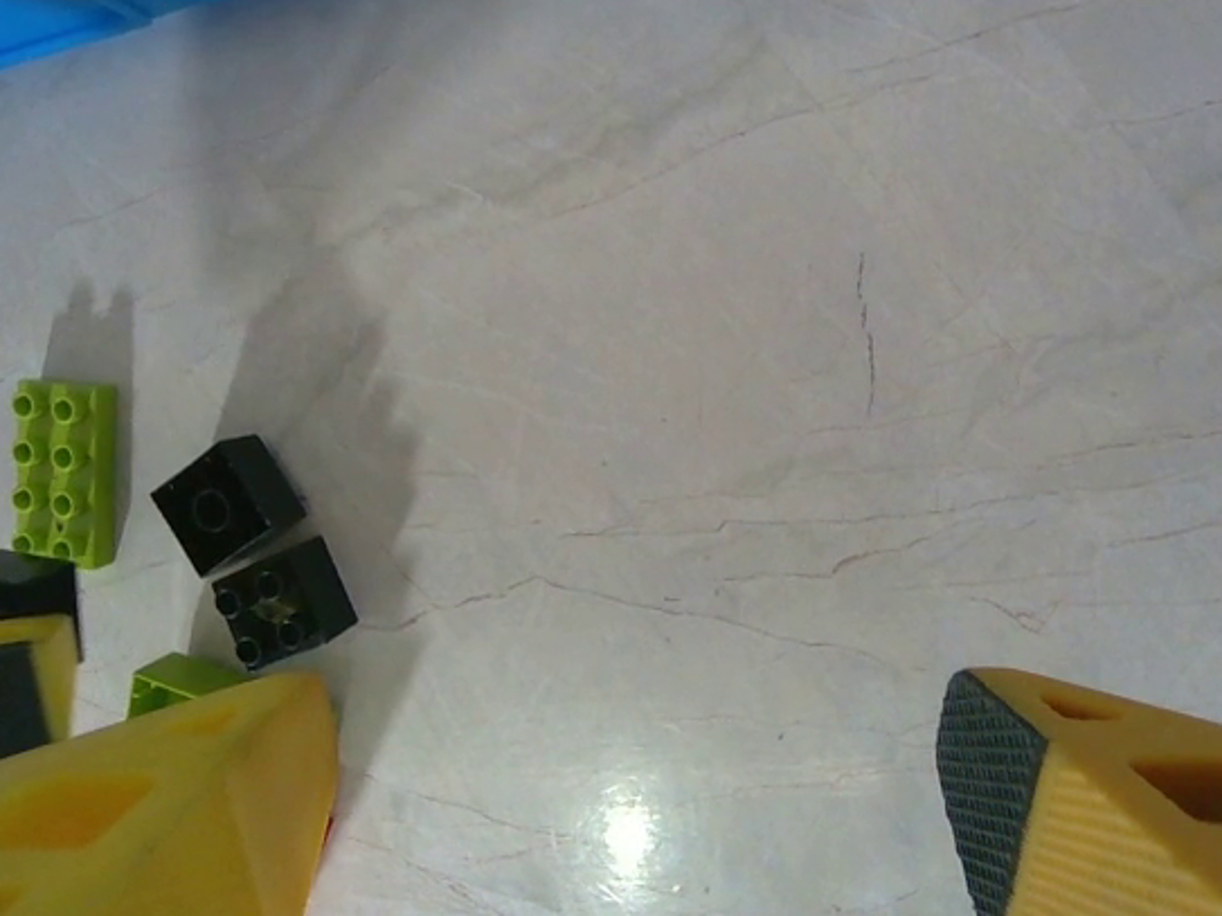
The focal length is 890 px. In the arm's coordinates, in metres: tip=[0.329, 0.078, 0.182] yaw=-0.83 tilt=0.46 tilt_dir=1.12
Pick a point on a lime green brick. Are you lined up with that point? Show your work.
Lime green brick: at (172, 678)
Where the gripper would land: (741, 489)
Error right in the picture ≈ -0.183 m
Error up in the picture ≈ -0.063 m
Picture right, in the arm's axes = (cos(yaw), sin(yaw)) = (cos(-0.83), sin(-0.83)) = (0.675, -0.738)
Picture up, in the arm's axes = (-sin(yaw), cos(yaw)) = (0.738, 0.675)
Move = error right × picture right + error up × picture up = -0.183 × (0.675, -0.738) + (-0.063) × (0.738, 0.675) = (-0.170, 0.093) m
Goal = tip + move = (0.329, 0.078) + (-0.170, 0.093) = (0.159, 0.171) m
Length of the move = √((-0.170)² + 0.093²) = 0.194 m
Lined up (within 0.02 m)? 0.194 ≥ 0.02, so no
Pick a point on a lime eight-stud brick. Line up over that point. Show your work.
Lime eight-stud brick: at (61, 417)
Where the gripper would land: (741, 489)
Error right in the picture ≈ -0.225 m
Error up in the picture ≈ 0.021 m
Picture right, in the arm's axes = (cos(yaw), sin(yaw)) = (cos(-0.83), sin(-0.83)) = (0.675, -0.738)
Picture up, in the arm's axes = (-sin(yaw), cos(yaw)) = (0.738, 0.675)
Move = error right × picture right + error up × picture up = -0.225 × (0.675, -0.738) + 0.021 × (0.738, 0.675) = (-0.136, 0.180) m
Goal = tip + move = (0.329, 0.078) + (-0.136, 0.180) = (0.193, 0.258) m
Length of the move = √((-0.136)² + 0.180²) = 0.226 m
Lined up before moving (within 0.02 m)? 0.226 ≥ 0.02, so no
